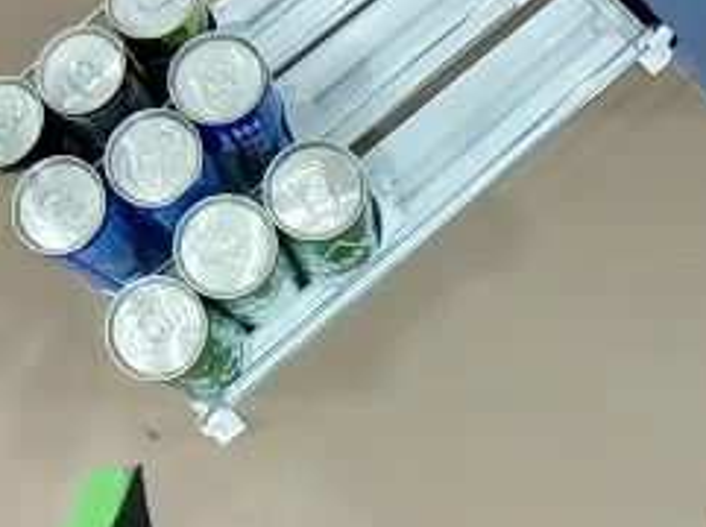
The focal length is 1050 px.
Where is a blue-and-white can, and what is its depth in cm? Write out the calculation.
Pixel: (227, 92)
Edges: (201, 131), (269, 76)
Size in the image = sqrt((269 - 201)**2 + (131 - 76)**2) = 87 px
True size ~ 4.5 cm
Depth = focal length * true size / size in the image = 1050 * 4.5 / 87 = 54.3 cm
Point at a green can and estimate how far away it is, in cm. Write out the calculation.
Pixel: (317, 194)
Edges: (280, 229), (363, 187)
Size in the image = sqrt((363 - 280)**2 + (229 - 187)**2) = 93 px
True size ~ 4.6 cm
Depth = focal length * true size / size in the image = 1050 * 4.6 / 93 = 51.9 cm
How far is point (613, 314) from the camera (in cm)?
64.2
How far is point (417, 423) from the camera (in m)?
0.629
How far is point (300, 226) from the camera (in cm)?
51.1
